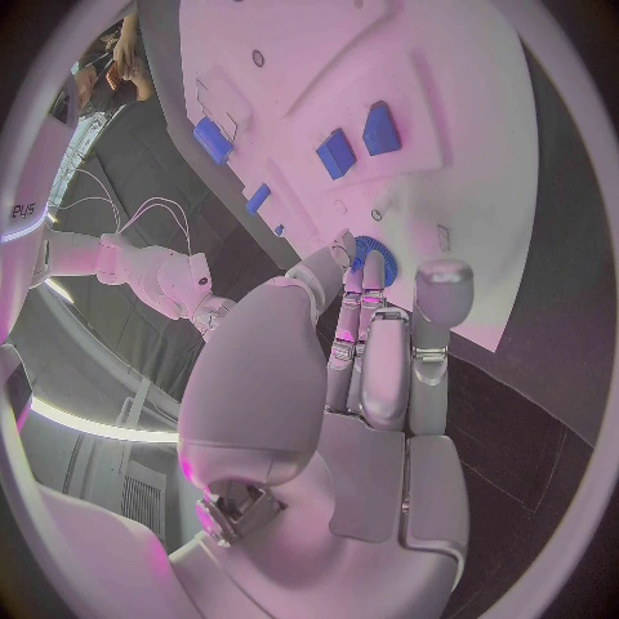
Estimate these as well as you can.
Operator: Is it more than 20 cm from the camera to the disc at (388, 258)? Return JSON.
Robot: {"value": false}
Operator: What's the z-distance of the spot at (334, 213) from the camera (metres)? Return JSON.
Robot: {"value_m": 0.180}
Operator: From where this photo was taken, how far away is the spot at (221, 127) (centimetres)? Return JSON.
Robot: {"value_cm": 15.7}
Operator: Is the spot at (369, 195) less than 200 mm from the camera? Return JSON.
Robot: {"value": true}
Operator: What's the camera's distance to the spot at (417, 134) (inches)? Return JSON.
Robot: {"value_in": 2.5}
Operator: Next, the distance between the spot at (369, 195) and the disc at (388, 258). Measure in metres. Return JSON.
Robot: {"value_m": 0.053}
